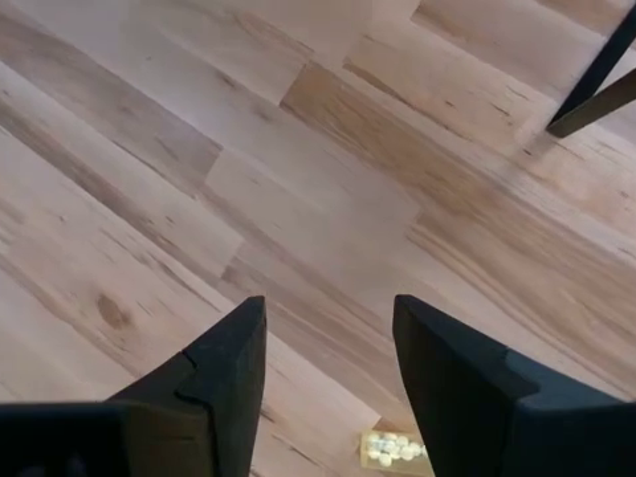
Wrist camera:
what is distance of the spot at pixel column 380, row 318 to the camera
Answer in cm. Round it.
The camera is 28 centimeters from the spot at pixel column 380, row 318.

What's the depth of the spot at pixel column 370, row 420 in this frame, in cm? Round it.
Around 29 centimeters.

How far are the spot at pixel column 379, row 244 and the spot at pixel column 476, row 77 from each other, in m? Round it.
Roughly 0.12 meters in a straight line.

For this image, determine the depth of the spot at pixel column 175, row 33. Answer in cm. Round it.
30 centimeters from the camera.

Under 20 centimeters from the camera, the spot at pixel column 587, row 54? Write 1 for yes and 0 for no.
0

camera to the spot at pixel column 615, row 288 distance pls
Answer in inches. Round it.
10 inches from the camera.

